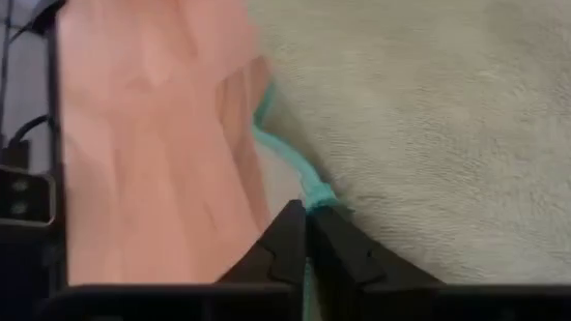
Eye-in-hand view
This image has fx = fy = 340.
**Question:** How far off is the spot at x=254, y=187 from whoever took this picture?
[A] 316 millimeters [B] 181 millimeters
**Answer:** [B]

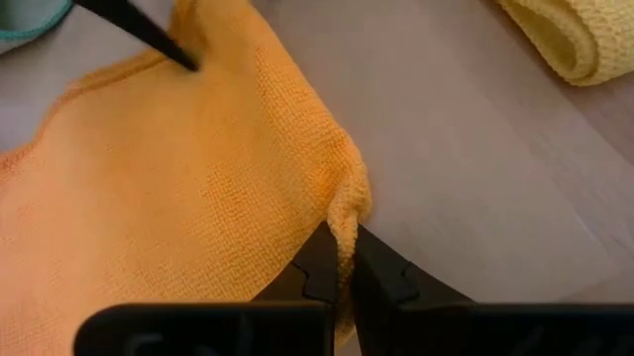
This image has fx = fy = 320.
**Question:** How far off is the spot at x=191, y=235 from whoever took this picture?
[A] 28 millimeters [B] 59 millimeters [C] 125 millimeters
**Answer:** [C]

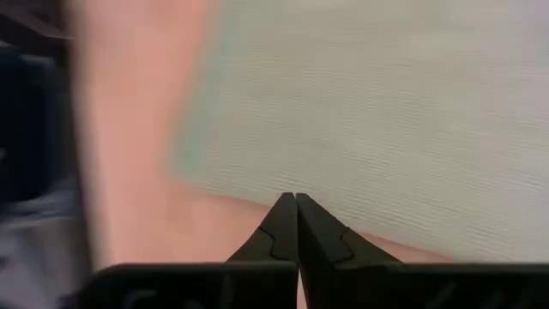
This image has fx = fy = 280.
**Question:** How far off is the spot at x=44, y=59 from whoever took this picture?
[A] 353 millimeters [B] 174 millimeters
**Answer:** [B]

